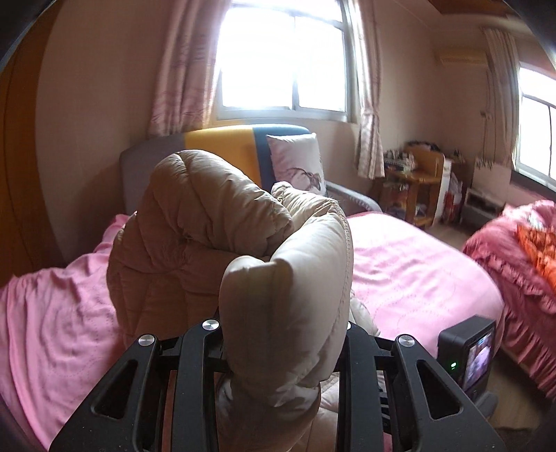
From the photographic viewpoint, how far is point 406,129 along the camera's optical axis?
1.783 m

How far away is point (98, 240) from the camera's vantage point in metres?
1.065

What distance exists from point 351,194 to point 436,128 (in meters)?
2.155

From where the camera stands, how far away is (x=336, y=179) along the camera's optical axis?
1660mm

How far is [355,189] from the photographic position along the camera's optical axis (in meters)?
1.781

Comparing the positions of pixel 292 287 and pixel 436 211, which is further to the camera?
pixel 436 211

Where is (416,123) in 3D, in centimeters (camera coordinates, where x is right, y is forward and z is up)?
(153.9, 179.1, 120.8)

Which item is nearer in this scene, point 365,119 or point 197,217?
point 197,217

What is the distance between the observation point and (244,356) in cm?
6.4

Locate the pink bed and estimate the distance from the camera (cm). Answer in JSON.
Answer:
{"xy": [417, 264], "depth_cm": 42.9}

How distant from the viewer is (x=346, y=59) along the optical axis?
4.288 ft

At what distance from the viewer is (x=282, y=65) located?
1.221 m

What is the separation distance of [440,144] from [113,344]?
3.298 m

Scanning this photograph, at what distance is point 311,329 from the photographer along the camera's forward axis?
0.211 ft

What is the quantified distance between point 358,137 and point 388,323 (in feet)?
5.343

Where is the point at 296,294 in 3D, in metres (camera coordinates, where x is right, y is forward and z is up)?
(0.006, 0.063, -0.019)

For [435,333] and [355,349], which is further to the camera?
[435,333]

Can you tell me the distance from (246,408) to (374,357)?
5.4 cm
